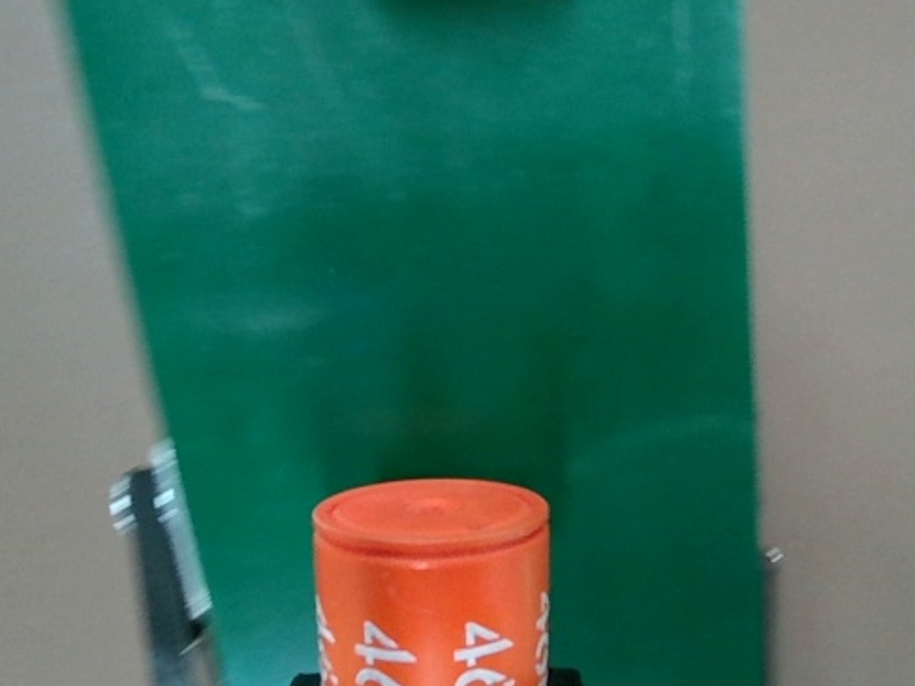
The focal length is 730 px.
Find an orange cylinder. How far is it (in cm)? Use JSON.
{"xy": [429, 566], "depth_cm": 12.2}
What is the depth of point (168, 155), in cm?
16.2
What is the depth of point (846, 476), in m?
0.271
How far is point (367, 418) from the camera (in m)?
0.181
